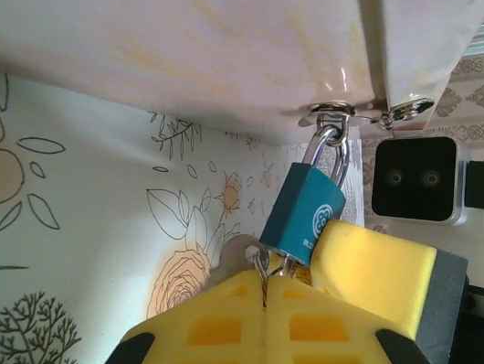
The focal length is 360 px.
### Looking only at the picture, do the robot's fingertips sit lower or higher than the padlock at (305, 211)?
In the picture, the robot's fingertips appear lower than the padlock at (305, 211).

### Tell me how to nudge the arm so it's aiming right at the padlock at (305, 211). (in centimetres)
To center the padlock at (305, 211) on the tool axis, the gripper moves 1.1 cm right and 1.9 cm up.

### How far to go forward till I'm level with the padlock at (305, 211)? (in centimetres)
The along-axis distance from the fingertips to the padlock at (305, 211) works out to 1.0 cm.

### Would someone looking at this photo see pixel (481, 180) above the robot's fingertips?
Yes.

